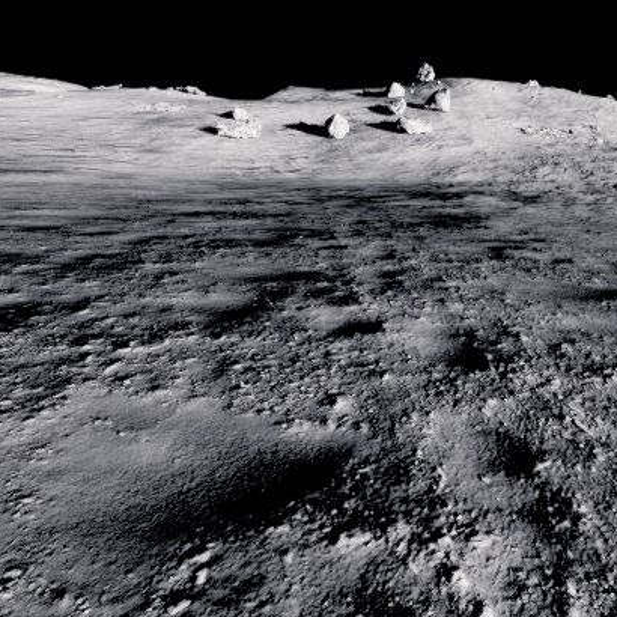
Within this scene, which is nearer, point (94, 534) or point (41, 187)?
point (94, 534)

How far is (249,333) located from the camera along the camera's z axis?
4.28 m

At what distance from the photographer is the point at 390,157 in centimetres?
3722

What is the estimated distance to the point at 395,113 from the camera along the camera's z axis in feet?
161

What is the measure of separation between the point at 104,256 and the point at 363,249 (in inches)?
168

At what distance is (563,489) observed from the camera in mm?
2548

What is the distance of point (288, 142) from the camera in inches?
1546

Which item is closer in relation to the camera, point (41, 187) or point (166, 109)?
point (41, 187)

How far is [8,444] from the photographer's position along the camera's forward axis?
2573 mm

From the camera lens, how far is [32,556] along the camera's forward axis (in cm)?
196

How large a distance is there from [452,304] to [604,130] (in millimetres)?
62143

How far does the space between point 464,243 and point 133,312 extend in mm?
7277

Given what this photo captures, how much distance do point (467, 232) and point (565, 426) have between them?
8899mm

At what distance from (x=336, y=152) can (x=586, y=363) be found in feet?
118

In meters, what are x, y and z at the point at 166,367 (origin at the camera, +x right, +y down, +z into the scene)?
(-1.02, 0.40, 3.53)

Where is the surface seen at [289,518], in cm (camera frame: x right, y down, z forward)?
(-8, 89, 223)

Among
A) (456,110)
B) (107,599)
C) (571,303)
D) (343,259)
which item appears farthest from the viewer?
(456,110)

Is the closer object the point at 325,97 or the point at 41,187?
the point at 41,187

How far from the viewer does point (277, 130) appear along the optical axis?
43.0 m

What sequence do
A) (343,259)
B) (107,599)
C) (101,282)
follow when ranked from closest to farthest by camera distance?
(107,599)
(101,282)
(343,259)

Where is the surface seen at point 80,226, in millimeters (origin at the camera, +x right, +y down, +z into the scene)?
(-4318, -1589, 9010)

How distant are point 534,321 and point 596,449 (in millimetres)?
2421

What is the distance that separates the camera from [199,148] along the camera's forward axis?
35.9 m
